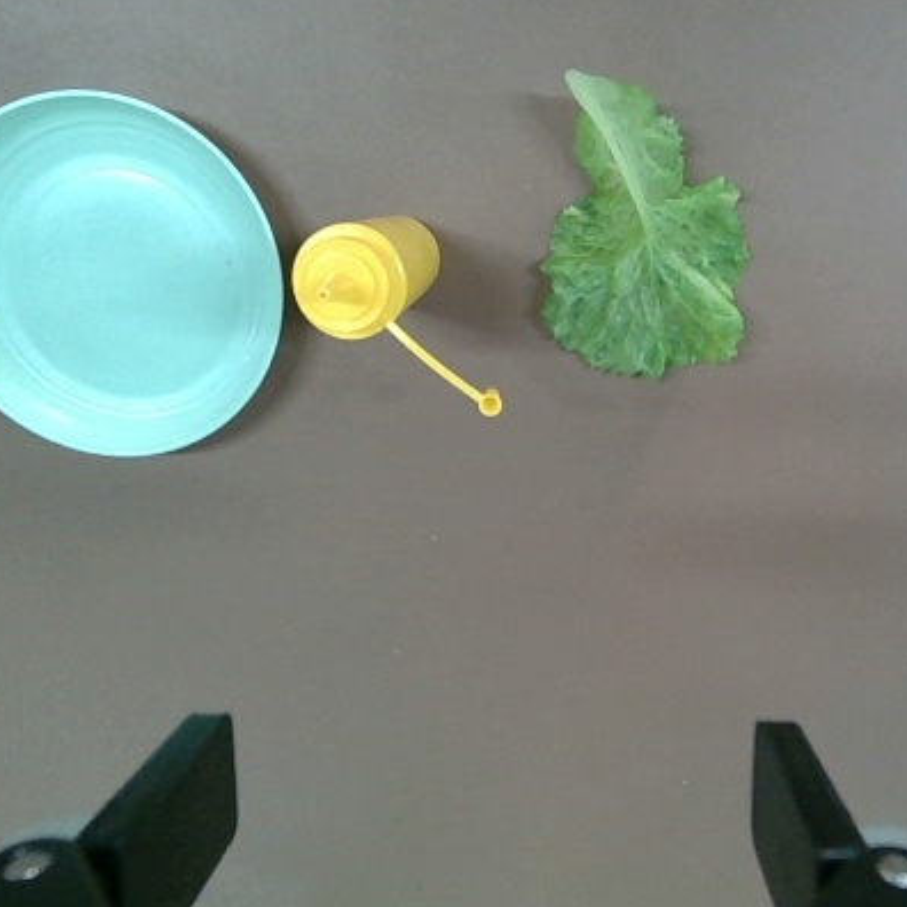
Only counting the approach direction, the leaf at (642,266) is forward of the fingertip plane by 13.1 in.
